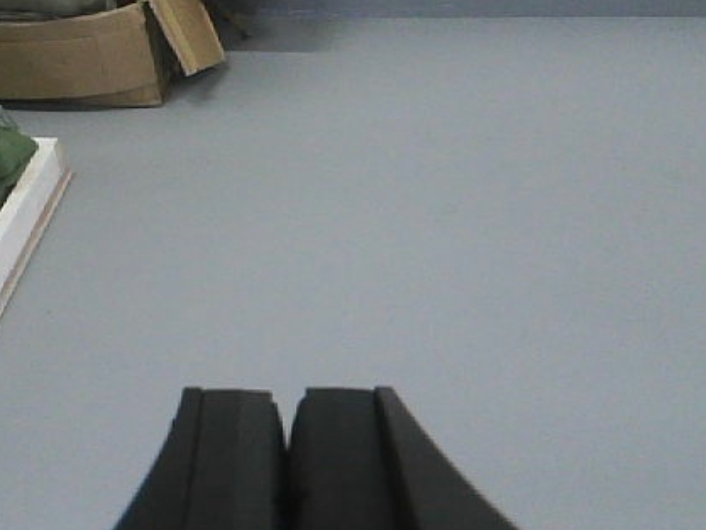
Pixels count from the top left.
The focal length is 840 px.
From where this photo was taken, how far away is point (x=694, y=38)? Answer in a sentence. I'd say 237 cm.
how far away is point (x=263, y=61) from point (x=56, y=53)
Answer in a sentence. That's roughly 57 cm.
Guess how far point (x=551, y=281) is from the lens. Tell me briefly. Around 155 cm.
